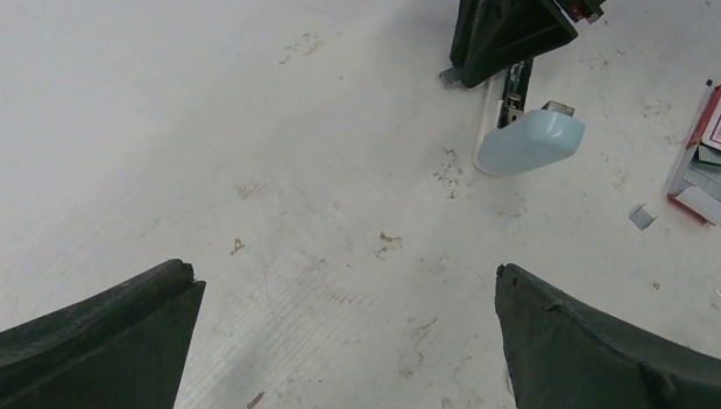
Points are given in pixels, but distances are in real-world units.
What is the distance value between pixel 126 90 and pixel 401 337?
9.74 inches

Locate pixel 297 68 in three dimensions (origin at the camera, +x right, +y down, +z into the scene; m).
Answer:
(-0.046, -0.099, 0.368)

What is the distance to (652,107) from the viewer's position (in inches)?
15.58

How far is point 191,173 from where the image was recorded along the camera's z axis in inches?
13.00

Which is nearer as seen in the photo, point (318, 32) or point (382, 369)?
point (382, 369)

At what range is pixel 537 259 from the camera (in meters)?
0.339

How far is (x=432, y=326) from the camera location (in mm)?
314

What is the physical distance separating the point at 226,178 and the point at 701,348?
33.5 centimetres

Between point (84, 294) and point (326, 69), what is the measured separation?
21.9 cm

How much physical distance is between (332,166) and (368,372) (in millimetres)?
136

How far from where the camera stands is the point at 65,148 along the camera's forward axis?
32.6cm

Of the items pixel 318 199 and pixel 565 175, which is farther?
pixel 565 175

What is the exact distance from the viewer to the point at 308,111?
0.357 m

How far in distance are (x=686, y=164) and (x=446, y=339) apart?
227 millimetres

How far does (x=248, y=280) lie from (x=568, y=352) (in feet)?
0.794

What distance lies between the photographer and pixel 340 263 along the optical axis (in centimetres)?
32.1

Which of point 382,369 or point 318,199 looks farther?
point 318,199

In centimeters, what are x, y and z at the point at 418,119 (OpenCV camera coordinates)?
(4.2, -6.1, 36.6)

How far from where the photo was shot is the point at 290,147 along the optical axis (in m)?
0.345

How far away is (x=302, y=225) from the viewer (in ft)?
1.073

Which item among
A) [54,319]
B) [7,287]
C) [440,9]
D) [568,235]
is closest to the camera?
[54,319]

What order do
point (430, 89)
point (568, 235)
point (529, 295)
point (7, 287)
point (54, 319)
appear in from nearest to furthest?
point (54, 319), point (529, 295), point (7, 287), point (568, 235), point (430, 89)

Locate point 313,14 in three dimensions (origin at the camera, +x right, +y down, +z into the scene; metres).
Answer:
(-0.036, -0.144, 0.386)
